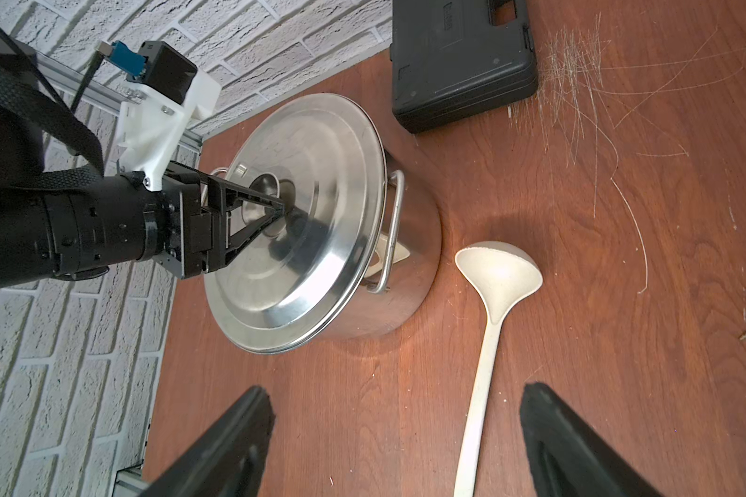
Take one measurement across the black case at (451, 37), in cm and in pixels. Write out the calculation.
Physical span ≈ 19.1 cm
Edge pixels: (390, 48), (528, 25)
Apparent span = sqrt((528 - 390)^2 + (48 - 25)^2) = 140 px
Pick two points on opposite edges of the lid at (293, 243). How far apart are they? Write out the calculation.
Physical span ≈ 25.3 cm
Edge pixels: (270, 352), (326, 94)
Apparent span = sqrt((326 - 270)^2 + (352 - 94)^2) = 264 px
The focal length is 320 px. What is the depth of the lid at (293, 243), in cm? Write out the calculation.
Distance = focal length * physical span / apparent span = 320 * 25.3 / 264 = 30.7 cm
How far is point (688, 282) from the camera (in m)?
0.288
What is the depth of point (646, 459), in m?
0.273
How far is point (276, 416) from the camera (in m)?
0.480
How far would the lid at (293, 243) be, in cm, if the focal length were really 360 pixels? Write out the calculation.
Distance = focal length * physical span / apparent span = 360 * 25.3 / 264 = 34.5 cm
